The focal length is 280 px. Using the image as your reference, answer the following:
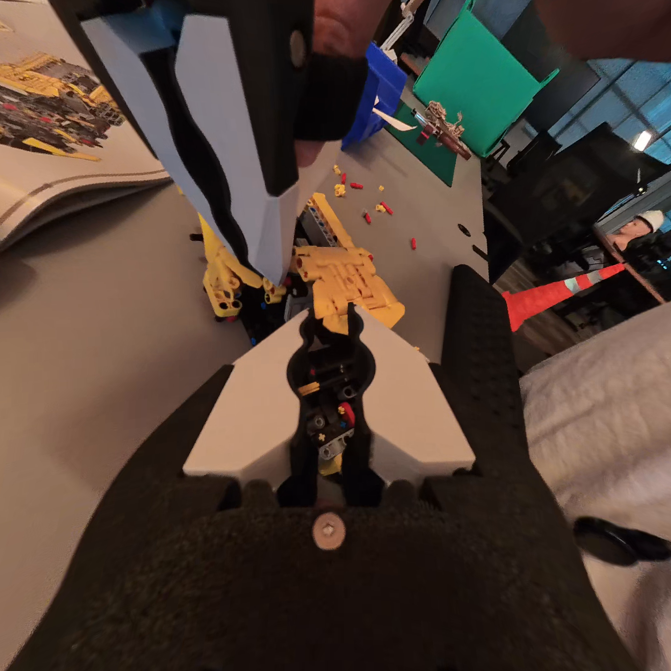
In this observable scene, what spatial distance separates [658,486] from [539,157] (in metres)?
5.792

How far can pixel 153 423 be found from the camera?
0.139 meters

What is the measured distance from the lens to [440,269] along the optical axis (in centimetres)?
40.1

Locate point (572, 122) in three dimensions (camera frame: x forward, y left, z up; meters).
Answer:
(4.821, -4.054, 3.642)

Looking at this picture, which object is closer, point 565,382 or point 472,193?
point 565,382

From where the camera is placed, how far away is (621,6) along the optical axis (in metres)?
0.165

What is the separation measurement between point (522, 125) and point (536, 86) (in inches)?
207.58

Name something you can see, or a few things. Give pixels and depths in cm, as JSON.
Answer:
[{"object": "lego car", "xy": [319, 290], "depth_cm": 15.0}, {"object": "textured black mat", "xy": [475, 363], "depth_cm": 28.2}, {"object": "grey table", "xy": [109, 326], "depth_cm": 15.0}, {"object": "open instruction book", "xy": [54, 120], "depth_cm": 18.8}]

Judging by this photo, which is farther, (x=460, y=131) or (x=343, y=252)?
(x=460, y=131)

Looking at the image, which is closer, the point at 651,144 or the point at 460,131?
the point at 460,131

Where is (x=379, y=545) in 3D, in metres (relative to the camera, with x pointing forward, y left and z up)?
(0.048, -0.007, -0.036)

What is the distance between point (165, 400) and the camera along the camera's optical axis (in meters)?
0.146

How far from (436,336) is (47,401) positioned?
30.1 centimetres

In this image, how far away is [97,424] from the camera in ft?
0.419

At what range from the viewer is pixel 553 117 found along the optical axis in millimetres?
4501

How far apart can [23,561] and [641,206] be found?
7.392 meters

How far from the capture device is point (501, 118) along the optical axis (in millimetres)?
1066

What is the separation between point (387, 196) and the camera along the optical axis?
1.443 feet
